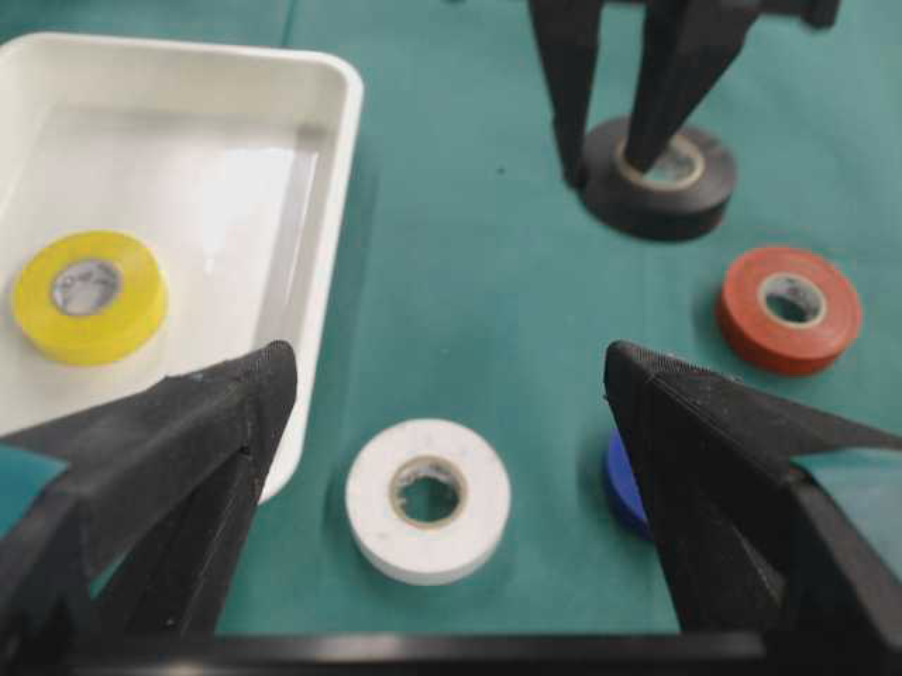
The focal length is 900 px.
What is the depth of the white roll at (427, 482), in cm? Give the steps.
Physical size ~ 7.7 cm
Opposite edges: (427, 420), (427, 583)
Size in pixels = 583 - 420 = 163 px
Depth = focal length * physical size / size in pixels = 900 * 7.7 / 163 = 42.5 cm
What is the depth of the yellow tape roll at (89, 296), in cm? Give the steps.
Physical size ~ 7.4 cm
Opposite edges: (30, 339), (153, 257)
Size in pixels = sqrt((153 - 30)**2 + (339 - 257)**2) = 148 px
Depth = focal length * physical size / size in pixels = 900 * 7.4 / 148 = 45.0 cm
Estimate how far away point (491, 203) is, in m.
0.533
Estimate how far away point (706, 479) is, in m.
0.115
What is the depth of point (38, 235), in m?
0.505
